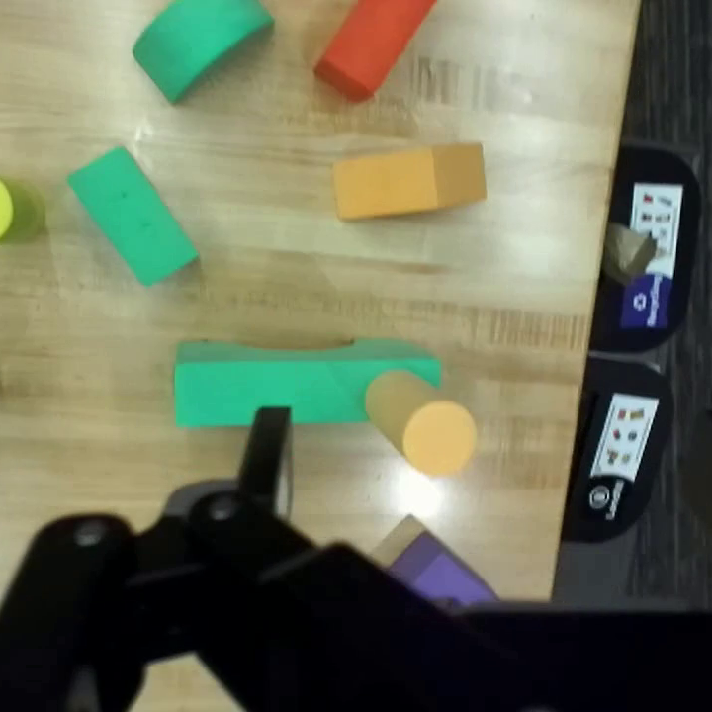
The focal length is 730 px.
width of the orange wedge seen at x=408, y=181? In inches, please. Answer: 1.5 inches
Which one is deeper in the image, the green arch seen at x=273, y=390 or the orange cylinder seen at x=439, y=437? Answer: the green arch
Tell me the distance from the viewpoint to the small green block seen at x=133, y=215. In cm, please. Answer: 40.9 centimetres
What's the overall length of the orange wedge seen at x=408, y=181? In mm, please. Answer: 98 millimetres
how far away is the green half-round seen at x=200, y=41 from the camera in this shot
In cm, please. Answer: 39.5 centimetres
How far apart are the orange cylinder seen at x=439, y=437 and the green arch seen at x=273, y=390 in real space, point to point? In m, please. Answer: 0.104 metres
